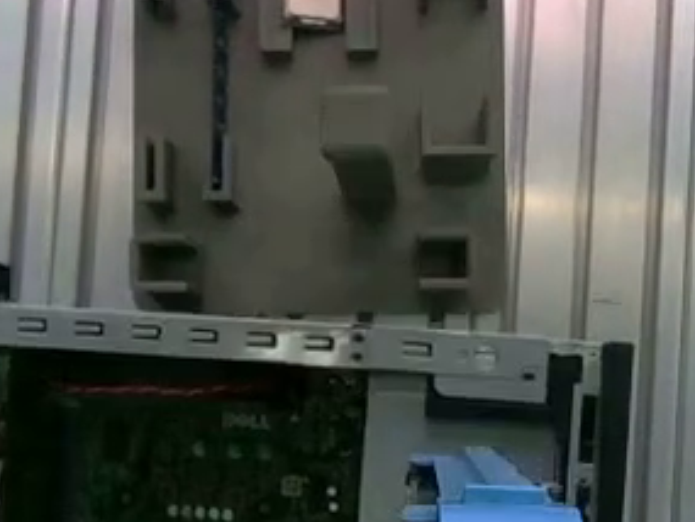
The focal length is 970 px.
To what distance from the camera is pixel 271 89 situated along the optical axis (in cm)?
55.9

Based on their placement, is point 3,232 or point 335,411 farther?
point 3,232

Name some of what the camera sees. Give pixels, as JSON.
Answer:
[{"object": "fixture", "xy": [318, 108]}]

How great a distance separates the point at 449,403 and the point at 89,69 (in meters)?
0.321

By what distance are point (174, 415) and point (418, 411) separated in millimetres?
193

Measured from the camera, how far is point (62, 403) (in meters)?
0.528

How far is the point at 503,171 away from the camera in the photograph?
549 mm

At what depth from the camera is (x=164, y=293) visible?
52.5 centimetres

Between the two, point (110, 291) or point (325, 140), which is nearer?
point (325, 140)

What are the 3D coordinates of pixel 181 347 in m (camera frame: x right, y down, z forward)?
(-0.063, 0.034, 0.373)

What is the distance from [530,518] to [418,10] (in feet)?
1.545

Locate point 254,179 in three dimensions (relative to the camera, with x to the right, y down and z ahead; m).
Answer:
(-0.051, -0.044, 0.554)

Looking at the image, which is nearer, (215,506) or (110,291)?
(215,506)

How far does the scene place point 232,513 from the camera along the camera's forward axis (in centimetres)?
51.5

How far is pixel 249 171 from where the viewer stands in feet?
1.818

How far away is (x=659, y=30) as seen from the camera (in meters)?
0.559

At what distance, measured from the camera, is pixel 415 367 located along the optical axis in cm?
36.9

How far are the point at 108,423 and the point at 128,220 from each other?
0.115 m
